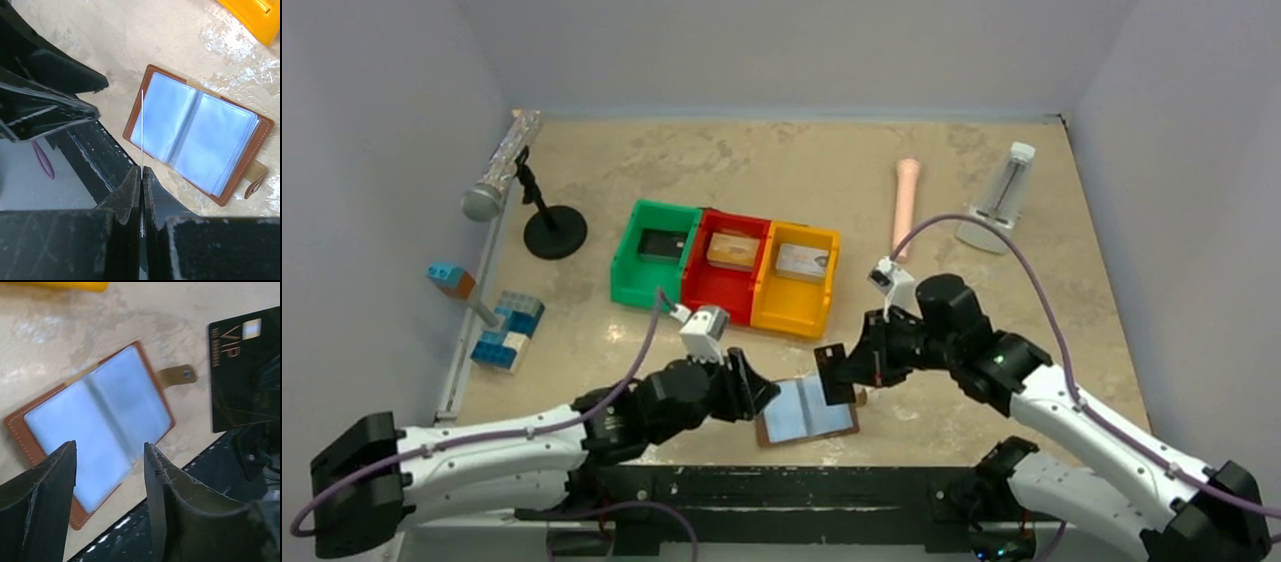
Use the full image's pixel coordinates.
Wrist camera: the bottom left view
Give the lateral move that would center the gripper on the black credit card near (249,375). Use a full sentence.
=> The left-right offset of the black credit card near (249,375) with respect to the end effector is 9.0 cm right.
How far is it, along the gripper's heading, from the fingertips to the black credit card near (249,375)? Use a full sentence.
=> Ignoring sideways offset, the black credit card near (249,375) is ahead of the fingertips along the approach axis by 4.7 cm.
